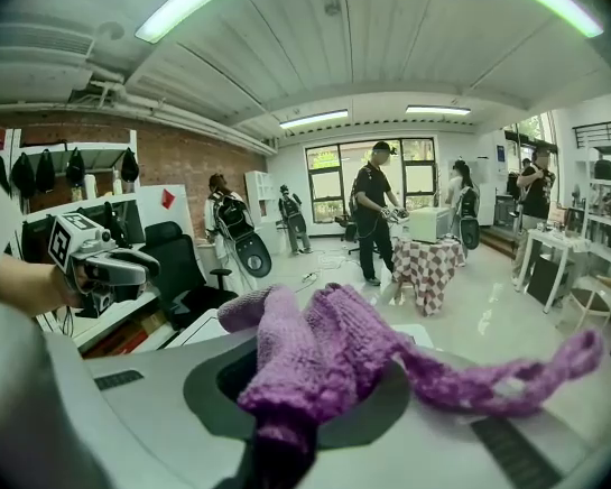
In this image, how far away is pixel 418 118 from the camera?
3.511 metres

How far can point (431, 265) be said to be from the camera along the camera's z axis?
1.350 m

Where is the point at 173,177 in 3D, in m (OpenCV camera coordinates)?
(-2.029, -1.022, 2.100)

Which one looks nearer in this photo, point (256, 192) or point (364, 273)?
point (364, 273)

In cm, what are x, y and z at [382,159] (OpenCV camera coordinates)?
(90.0, -97.0, 175.8)

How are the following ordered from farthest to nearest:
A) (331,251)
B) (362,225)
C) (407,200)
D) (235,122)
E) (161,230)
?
(407,200), (331,251), (235,122), (362,225), (161,230)

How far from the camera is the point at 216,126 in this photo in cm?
236.5

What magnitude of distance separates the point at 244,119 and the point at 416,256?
363.5cm

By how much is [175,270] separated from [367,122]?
542.5 centimetres

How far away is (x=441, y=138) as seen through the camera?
370.7cm

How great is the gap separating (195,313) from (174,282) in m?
0.431

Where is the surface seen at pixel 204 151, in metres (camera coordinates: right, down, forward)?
(-1.911, -1.761, 2.693)

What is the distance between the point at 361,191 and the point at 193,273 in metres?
2.075

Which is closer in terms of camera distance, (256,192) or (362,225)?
(362,225)

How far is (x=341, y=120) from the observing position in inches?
151.74

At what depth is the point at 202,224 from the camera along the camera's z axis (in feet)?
8.910

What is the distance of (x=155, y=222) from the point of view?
1342mm

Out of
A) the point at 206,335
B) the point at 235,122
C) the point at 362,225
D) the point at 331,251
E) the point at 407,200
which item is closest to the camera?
the point at 206,335

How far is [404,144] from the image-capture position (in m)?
4.258

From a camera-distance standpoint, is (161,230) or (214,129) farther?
(214,129)

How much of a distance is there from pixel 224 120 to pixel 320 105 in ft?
6.679

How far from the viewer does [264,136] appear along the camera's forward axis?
4.310 m

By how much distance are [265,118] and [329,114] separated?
1.511 m
